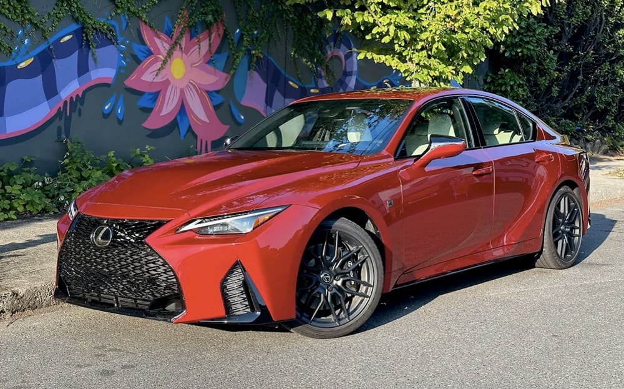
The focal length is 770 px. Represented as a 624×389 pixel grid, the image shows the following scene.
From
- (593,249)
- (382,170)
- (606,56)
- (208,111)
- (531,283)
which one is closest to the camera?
(382,170)

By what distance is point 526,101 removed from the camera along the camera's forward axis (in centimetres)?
1652

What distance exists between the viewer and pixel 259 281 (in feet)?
14.0

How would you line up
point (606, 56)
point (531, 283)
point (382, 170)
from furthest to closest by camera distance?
point (606, 56), point (531, 283), point (382, 170)

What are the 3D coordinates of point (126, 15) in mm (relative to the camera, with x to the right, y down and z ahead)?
(-2370, -2286, 9859)

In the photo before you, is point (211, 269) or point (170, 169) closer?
point (211, 269)

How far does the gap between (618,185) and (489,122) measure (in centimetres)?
720

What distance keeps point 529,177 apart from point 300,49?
6.55 metres

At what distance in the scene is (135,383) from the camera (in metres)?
3.99

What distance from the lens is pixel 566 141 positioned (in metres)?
7.16

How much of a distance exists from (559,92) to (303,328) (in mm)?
14291

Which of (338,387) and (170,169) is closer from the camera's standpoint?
(338,387)

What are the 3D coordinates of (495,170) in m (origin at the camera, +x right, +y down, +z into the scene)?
(1.40, -0.19, 5.89)

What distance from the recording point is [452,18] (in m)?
9.89

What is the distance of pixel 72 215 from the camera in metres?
4.89

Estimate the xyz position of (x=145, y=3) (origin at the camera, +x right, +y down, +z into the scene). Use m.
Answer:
(-2.18, -2.49, 10.08)

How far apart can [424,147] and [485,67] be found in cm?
1106

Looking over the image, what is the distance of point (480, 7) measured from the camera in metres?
9.70

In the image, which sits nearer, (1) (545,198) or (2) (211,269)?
(2) (211,269)

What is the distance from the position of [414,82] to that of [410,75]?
1.02 ft

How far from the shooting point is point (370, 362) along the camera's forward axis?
170 inches

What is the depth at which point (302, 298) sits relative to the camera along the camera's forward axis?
4.58 metres

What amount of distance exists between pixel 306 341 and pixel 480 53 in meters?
6.68
